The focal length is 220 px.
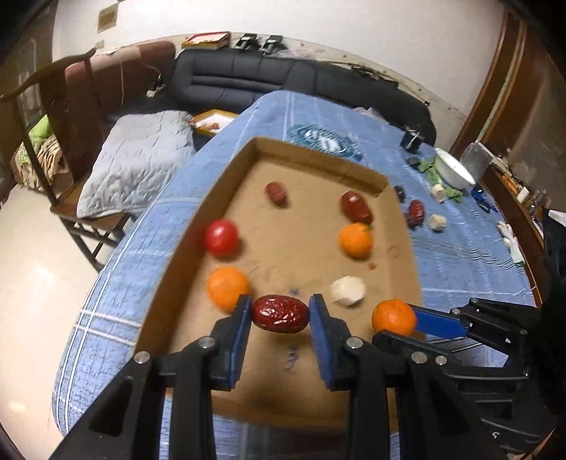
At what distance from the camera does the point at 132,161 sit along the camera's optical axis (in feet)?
1.667

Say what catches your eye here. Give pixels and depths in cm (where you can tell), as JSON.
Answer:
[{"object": "white bowl", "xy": [454, 169]}, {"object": "cardboard tray", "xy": [320, 163], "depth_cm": 29.4}, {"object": "grey quilt", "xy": [136, 158], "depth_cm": 52.1}, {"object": "wrinkled red date", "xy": [280, 314], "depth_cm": 10.4}, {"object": "pale chunk", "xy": [348, 291], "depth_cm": 17.2}, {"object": "blue checked tablecloth", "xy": [462, 255], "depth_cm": 28.4}]

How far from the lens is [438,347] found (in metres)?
0.085

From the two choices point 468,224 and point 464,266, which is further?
point 468,224

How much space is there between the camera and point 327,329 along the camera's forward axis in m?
0.083

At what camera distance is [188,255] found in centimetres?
16.0

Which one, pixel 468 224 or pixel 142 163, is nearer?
pixel 468 224

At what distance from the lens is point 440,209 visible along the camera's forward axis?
355mm

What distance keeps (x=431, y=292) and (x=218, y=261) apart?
24.5 cm

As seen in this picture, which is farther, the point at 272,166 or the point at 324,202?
the point at 272,166

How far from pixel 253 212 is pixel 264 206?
0.015 meters

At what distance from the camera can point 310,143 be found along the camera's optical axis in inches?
14.99

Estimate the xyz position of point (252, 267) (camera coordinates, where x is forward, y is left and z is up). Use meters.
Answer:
(0.186, 0.027, -0.033)

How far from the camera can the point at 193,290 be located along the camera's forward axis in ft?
0.530

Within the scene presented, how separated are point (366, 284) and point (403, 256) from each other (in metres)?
0.054

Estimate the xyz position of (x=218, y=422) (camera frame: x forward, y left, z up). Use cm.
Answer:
(10.0, 4.3, -12.8)

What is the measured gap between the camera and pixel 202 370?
0.194 feet

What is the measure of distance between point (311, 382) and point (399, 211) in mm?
215
